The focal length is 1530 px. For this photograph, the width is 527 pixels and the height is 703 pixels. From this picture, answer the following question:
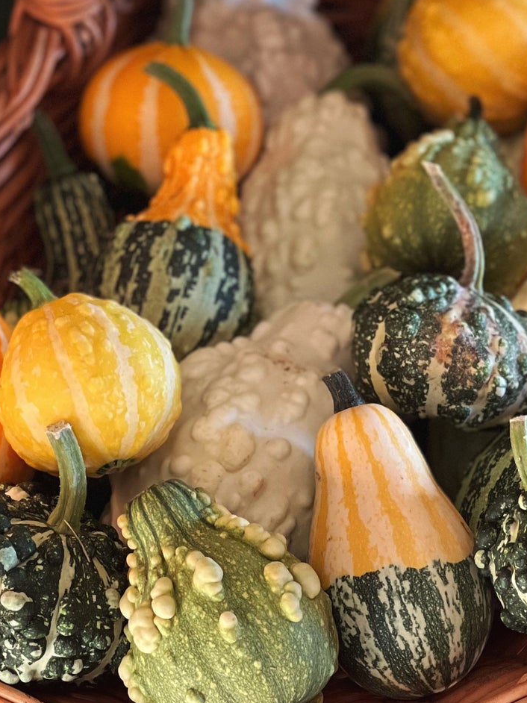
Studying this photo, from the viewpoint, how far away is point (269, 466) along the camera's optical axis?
845mm

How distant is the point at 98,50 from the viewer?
43.9 inches

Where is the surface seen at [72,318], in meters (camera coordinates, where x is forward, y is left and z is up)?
(0.82, 0.10, 0.02)

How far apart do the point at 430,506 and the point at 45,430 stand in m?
0.21

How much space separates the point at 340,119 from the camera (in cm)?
108

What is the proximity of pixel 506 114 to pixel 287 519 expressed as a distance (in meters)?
0.42

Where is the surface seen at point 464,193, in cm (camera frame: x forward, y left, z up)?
(96, -13, 10)

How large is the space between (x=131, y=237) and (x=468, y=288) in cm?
22

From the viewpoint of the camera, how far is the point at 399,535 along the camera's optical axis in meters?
0.78

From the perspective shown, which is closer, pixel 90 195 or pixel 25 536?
pixel 25 536

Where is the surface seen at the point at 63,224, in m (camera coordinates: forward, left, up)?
(1.05, 0.14, 0.09)

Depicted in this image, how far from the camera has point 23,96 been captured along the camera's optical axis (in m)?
1.05

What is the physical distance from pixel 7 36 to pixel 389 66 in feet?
1.05

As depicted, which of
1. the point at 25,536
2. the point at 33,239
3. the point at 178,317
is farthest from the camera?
the point at 33,239

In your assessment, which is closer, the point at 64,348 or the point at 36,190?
the point at 64,348

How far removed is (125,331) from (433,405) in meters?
0.18

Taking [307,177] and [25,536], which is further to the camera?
[307,177]

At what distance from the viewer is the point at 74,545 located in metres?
0.78

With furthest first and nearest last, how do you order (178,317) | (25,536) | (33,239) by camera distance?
1. (33,239)
2. (178,317)
3. (25,536)

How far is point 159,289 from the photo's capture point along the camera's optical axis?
3.07ft

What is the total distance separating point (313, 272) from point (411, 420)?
0.53ft

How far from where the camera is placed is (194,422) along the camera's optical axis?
2.81 ft

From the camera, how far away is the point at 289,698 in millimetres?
735
